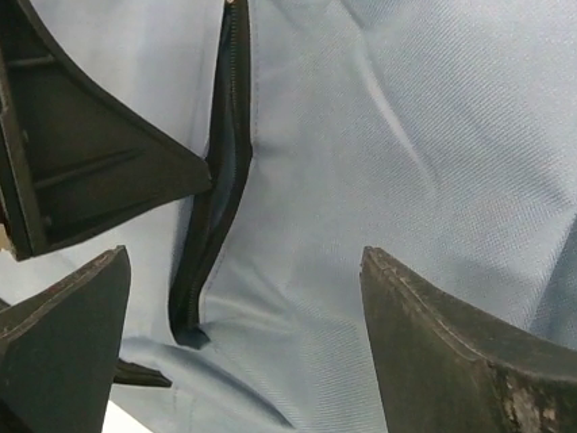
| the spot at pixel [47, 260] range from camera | 34 cm |
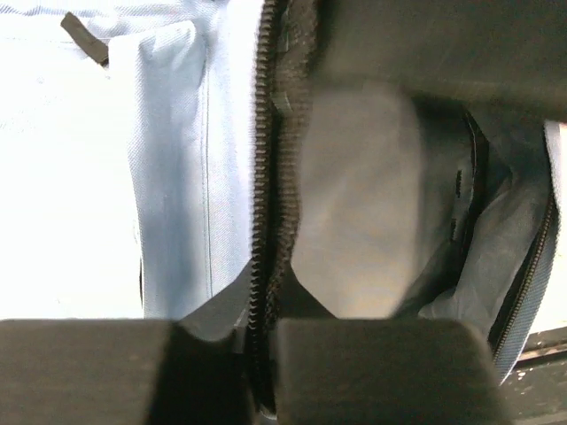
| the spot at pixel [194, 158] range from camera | 21 cm |
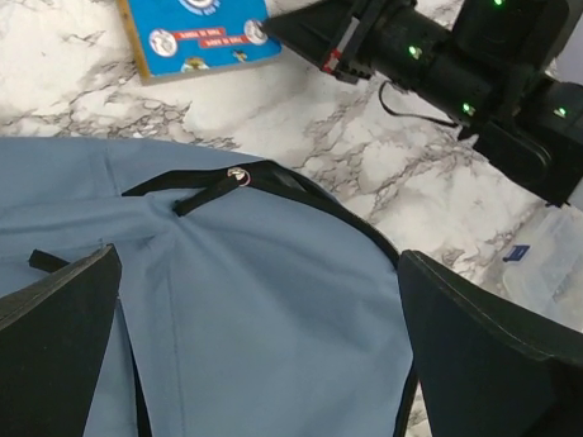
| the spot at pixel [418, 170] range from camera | 57 cm |
